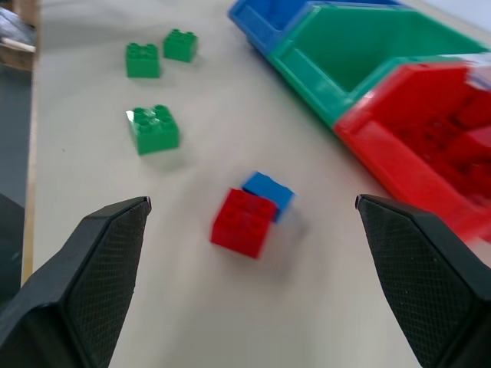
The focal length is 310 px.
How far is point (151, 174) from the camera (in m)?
0.208
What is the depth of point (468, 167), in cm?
22.0
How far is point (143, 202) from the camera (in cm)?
8.9
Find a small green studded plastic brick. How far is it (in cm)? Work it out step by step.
Location: (154, 128)
Edges: (132, 132), (175, 123)
Size in the image = √((175 - 132)² + (132 - 123)²) = 44 px
Real size ≈ 3.0 cm
Distance = focal length × real size / size in the image = 310 × 3.0 / 44 = 21.1 cm
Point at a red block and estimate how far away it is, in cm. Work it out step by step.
Location: (244, 218)
Edges: (232, 249), (253, 194)
Size in the image = √((253 - 232)² + (249 - 194)²) = 59 px
Real size ≈ 3.4 cm
Distance = focal length × real size / size in the image = 310 × 3.4 / 59 = 17.9 cm
